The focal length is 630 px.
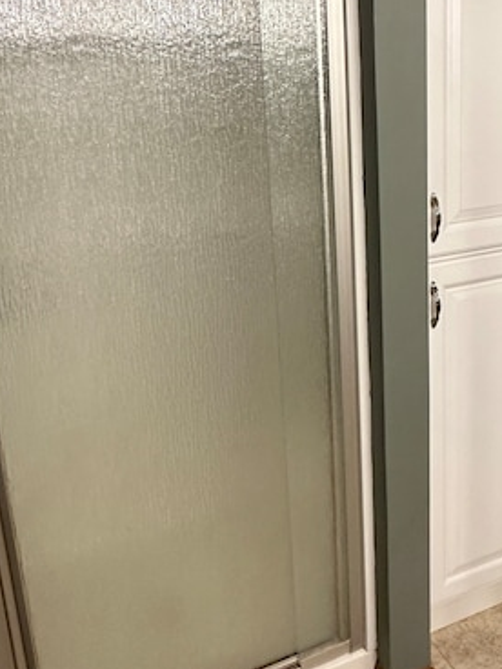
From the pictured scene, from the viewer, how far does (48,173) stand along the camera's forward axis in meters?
1.16

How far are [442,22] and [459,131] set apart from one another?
25 cm

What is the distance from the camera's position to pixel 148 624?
155 centimetres

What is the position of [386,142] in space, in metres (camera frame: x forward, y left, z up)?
(1.27, -0.29, 0.41)

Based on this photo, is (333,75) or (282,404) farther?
(282,404)

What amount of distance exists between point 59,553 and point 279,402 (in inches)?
21.8

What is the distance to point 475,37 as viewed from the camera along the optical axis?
136 cm

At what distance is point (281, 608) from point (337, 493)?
312 millimetres

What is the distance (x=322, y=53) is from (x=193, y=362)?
71 centimetres

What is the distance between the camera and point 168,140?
1.21 metres

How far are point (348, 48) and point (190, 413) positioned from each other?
2.81 ft

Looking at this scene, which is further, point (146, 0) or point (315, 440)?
point (315, 440)

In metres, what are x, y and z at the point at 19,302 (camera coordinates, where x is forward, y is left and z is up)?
(1.23, 0.44, 0.07)

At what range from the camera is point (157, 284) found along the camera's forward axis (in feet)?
4.29

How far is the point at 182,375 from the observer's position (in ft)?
4.57

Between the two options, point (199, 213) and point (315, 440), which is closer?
point (199, 213)

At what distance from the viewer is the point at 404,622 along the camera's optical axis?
1.67 meters

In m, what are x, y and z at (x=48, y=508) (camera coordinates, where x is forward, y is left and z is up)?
(1.38, 0.41, -0.33)

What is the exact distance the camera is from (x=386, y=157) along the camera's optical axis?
128cm

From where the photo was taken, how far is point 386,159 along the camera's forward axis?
1.28 metres

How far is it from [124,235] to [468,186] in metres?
0.83
